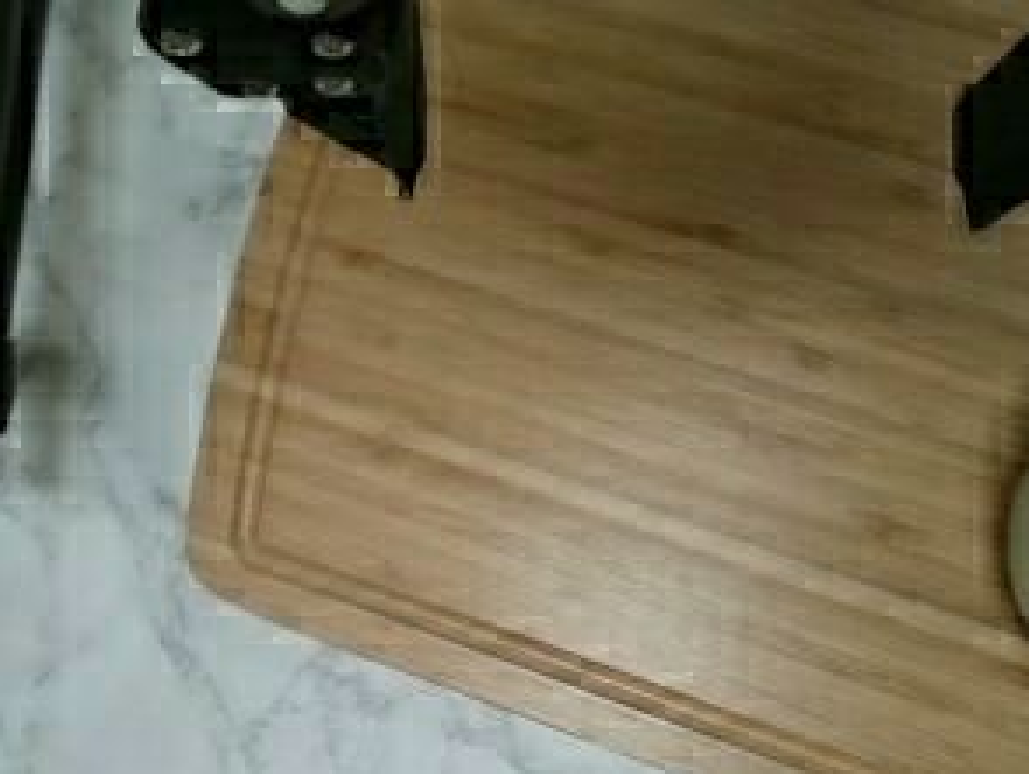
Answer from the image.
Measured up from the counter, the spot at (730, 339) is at 1.6 centimeters.
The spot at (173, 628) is 0.0 centimeters above the counter.
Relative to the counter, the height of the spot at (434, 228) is 1.6 centimeters.
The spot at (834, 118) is 1.5 centimeters above the counter.
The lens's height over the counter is 37.1 centimeters.
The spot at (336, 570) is 1.6 centimeters above the counter.
